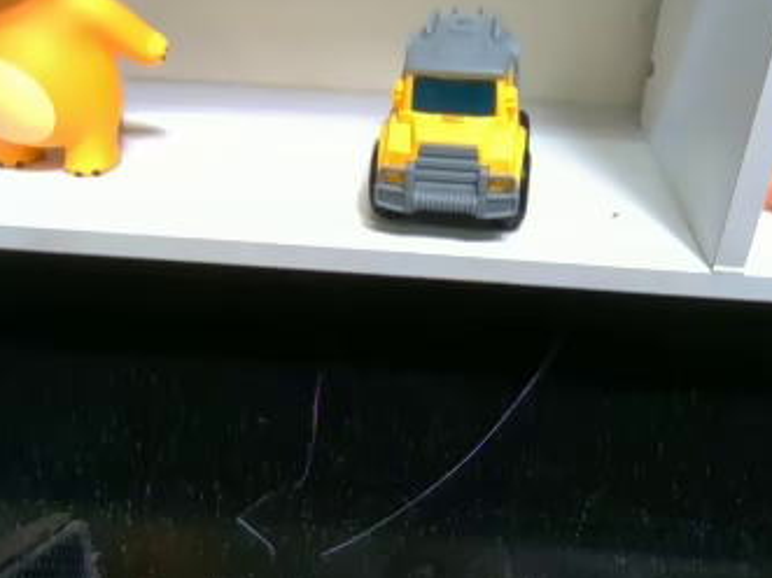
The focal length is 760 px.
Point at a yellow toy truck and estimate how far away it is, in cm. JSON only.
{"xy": [451, 122], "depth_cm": 28.5}
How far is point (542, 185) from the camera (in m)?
0.353
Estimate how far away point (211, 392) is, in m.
0.365
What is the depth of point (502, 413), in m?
0.361
